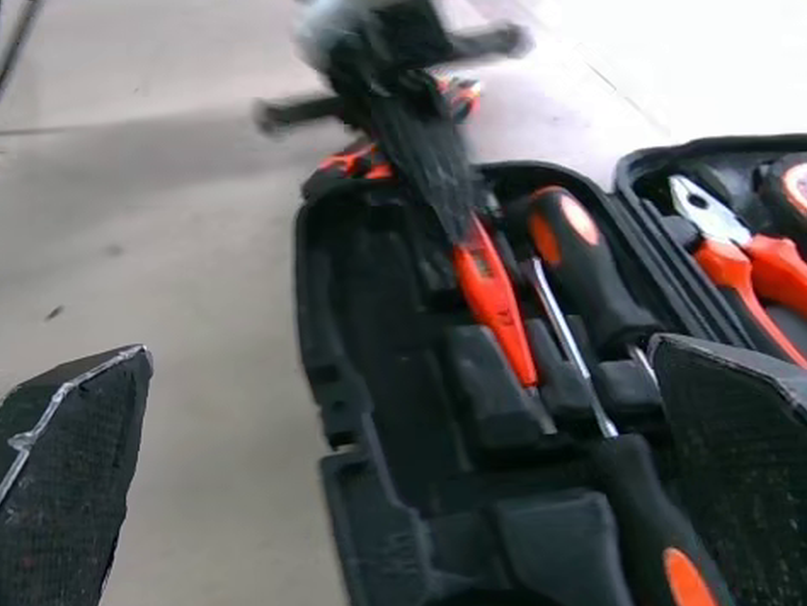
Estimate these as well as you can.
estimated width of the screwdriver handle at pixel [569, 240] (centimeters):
2.3
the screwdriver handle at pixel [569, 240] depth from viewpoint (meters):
0.259
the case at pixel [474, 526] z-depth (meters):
0.195
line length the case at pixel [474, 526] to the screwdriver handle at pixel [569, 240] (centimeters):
11.9
